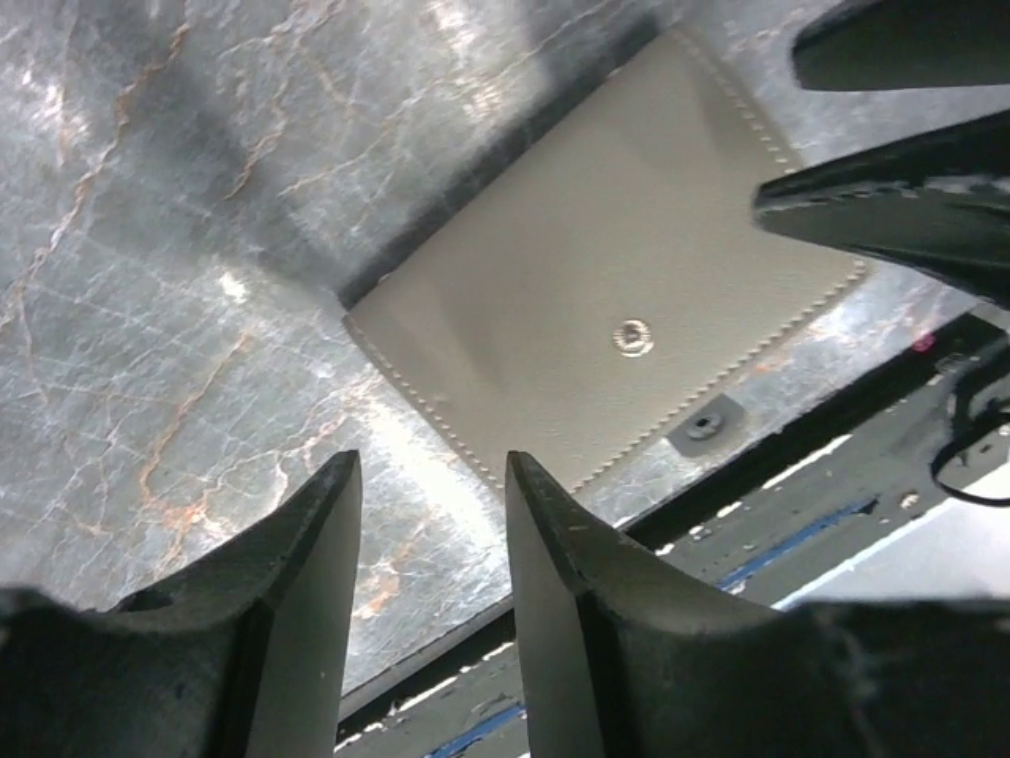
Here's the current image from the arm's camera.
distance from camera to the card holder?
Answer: About 6.4 inches.
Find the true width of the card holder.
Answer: About 2.9 inches.
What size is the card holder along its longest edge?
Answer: About 4.1 inches.
